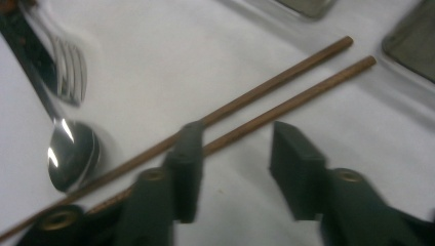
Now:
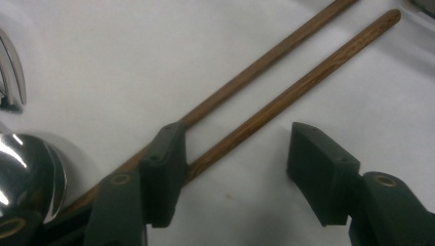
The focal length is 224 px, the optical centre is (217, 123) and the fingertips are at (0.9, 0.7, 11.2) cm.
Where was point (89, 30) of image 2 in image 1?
[137, 55]
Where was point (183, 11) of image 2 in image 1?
[206, 47]
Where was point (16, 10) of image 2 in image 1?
[92, 38]
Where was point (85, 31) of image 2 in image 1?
[135, 55]
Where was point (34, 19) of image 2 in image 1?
[102, 45]
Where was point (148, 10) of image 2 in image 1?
[181, 44]
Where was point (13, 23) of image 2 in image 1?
[88, 45]
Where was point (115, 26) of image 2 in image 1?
[156, 53]
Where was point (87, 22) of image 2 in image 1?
[137, 49]
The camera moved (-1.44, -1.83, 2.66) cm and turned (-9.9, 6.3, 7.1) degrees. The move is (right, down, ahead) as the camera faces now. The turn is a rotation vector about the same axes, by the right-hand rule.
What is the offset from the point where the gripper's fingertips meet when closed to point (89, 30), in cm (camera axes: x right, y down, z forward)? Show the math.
Same point in image 1: (137, 55)
Lens distortion: small
Without the rotation = (137, 55) rotated by (9.9, -6.3, -7.1) degrees = (90, 19)
Shift in y = 19 − 30 = -11 px
Pixels from centre = 19 − 123 = -104 px
Depth = (focal length × move down − pixels from centre × move ahead) ÷ shift = (224 × (-1.83) − (-104) × 2.66) ÷ (-11) = (-409.92 − (-276.64)) ÷ (-11) = -133.28 ÷ (-11) = 12.1 cm
Right of the camera = (x − centre x) × depth ÷ focal length = (89 − 217) × 12.1 ÷ 224 = -6.9 cm
Down from the camera = (y − centre y) × depth ÷ focal length = (30 − 123) × 12.1 ÷ 224 = -5.0 cm
From the fingertips = (right, down, depth) − fingertips = (-6.9, -5.0, 12.1) − (0.9, 0.7, 11.2) = (-7.8, -5.7, 0.9) cm
If I closed now, would that point be between the fingertips? no
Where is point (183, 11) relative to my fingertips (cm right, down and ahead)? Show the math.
Same point in image 1: (206, 47)
Lens distortion: small
Without the rotation = (206, 47) rotated by (9.9, -6.3, -7.1) degrees = (166, 3)
Shift in x = 166 − 183 = -17 px
Pixels from centre = 166 − 217 = -51 px
Depth = (focal length × move right − pixels from centre × move ahead) ÷ shift = (224 × (-1.44) − (-51) × 2.66) ÷ (-17) = (-322.56 − (-135.66)) ÷ (-17) = -186.9 ÷ (-17) = 11.0 cm
Right of the camera = (x − centre x) × depth ÷ focal length = (183 − 217) × 11.0 ÷ 224 = -1.7 cm
Down from the camera = (y − centre y) × depth ÷ focal length = (11 − 123) × 11.0 ÷ 224 = -5.5 cm
From the fingertips = (right, down, depth) − fingertips = (-1.7, -5.5, 11.0) − (0.9, 0.7, 11.2) = (-2.6, -6.2, -0.2) cm
If I closed now, would that point be between the fingertips? no
